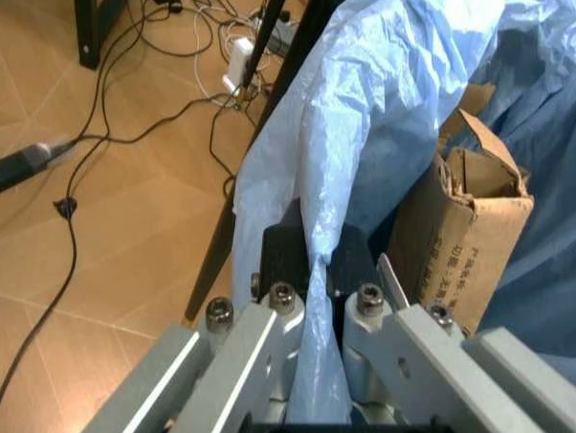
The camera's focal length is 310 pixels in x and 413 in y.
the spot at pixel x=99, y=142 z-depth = 37.6 in
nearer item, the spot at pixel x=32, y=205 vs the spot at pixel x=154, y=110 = the spot at pixel x=32, y=205
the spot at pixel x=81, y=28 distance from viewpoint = 38.3 in
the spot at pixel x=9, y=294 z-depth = 27.2 in
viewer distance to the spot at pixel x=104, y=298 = 30.1 in
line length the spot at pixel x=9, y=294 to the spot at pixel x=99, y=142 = 16.1 in
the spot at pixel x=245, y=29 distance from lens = 61.7 in
